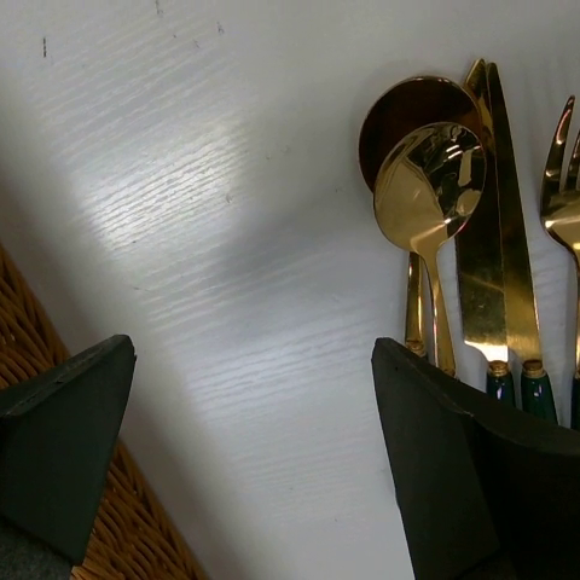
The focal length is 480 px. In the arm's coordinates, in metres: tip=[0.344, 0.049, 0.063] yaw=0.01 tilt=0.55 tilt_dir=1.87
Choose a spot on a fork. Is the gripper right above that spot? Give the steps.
Fork: at (579, 181)
Where the gripper would land: (275, 294)
Gap right in the image ≈ 0.103 m
Gap up in the image ≈ 0.048 m
Image right, in the arm's axes = (cos(yaw), sin(yaw)) = (cos(0.01), sin(0.01)) = (1.000, 0.010)
Image up, in the arm's axes = (-sin(yaw), cos(yaw)) = (-0.010, 1.000)
Move = gap right × image right + gap up × image up = 0.103 × (1.000, 0.010) + 0.048 × (-0.010, 1.000) = (0.103, 0.049) m
New position = tip + move = (0.344, 0.049) + (0.103, 0.049) = (0.447, 0.098) m
Length of the move = √(0.103² + 0.049²) = 0.114 m
Lined up (within 0.02 m)? 0.114 ≥ 0.02, so no
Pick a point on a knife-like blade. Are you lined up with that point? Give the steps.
Knife-like blade: at (503, 216)
Where the gripper would land: (275, 294)
Gap right in the image ≈ 0.081 m
Gap up in the image ≈ 0.035 m
Image right, in the arm's axes = (cos(yaw), sin(yaw)) = (cos(0.01), sin(0.01)) = (1.000, 0.010)
Image up, in the arm's axes = (-sin(yaw), cos(yaw)) = (-0.010, 1.000)
Move = gap right × image right + gap up × image up = 0.081 × (1.000, 0.010) + 0.035 × (-0.010, 1.000) = (0.081, 0.036) m
New position = tip + move = (0.344, 0.049) + (0.081, 0.036) = (0.425, 0.085) m
Length of the move = √(0.081² + 0.036²) = 0.089 m
Lined up (within 0.02 m)? 0.089 ≥ 0.02, so no
